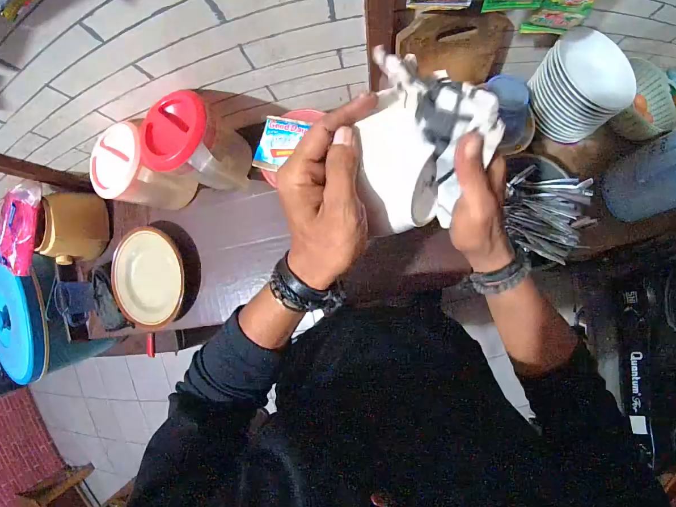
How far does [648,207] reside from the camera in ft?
1.664

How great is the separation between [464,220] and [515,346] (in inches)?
6.51

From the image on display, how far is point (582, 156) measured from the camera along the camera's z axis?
0.572m

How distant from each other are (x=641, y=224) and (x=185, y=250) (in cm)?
97.4

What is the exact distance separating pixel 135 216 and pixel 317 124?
2.151ft

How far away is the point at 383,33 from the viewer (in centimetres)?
38.6

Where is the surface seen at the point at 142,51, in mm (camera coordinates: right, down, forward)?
(-275, -262, 356)

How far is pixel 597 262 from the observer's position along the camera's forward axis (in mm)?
639

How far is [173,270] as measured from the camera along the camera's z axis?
637 mm

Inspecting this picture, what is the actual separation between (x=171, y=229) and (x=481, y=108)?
61.5cm

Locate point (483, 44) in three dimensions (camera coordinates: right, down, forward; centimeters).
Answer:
(20.6, -31.5, 41.9)

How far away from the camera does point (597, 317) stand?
26.62 inches

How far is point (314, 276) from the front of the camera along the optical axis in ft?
0.915

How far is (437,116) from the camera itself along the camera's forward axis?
0.771ft

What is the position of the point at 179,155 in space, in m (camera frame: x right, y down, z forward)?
(-0.236, -0.139, 0.460)

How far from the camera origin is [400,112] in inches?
10.45

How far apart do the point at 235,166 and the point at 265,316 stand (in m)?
0.457
